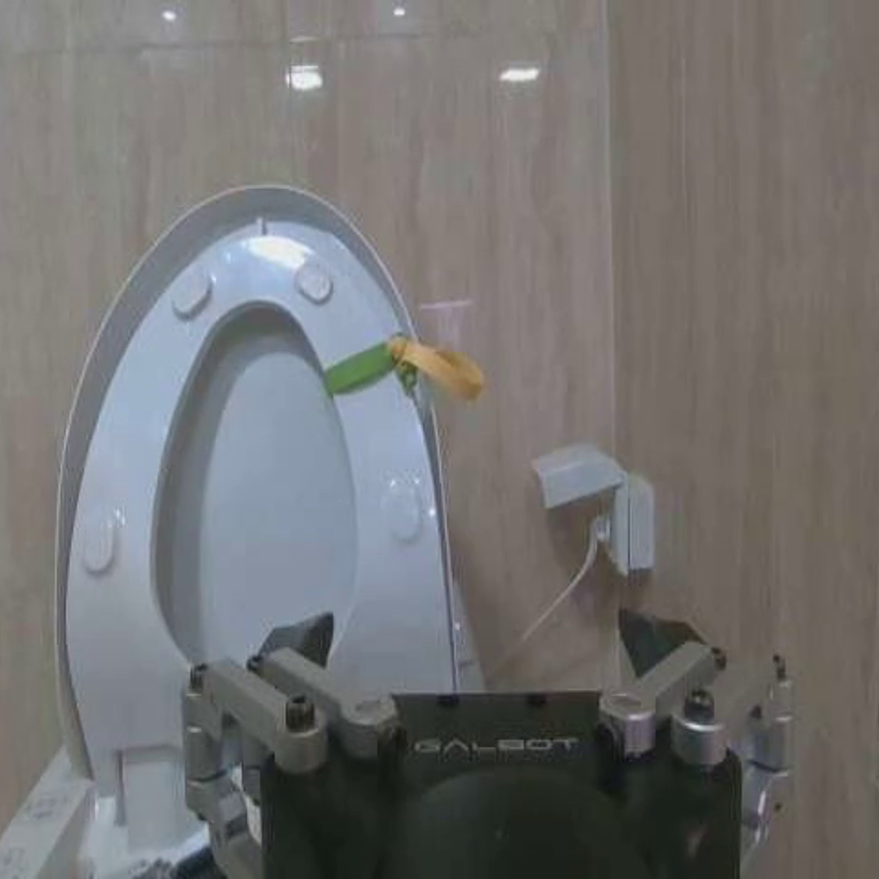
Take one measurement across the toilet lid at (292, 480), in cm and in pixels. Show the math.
True size ≈ 36.8 cm
Opposite edges: (59, 501), (439, 468)
Apparent size = √((439 - 59)² + (501 - 468)²) = 381 px
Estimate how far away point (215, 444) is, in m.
0.632
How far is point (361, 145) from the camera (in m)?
0.878
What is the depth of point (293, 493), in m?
0.634
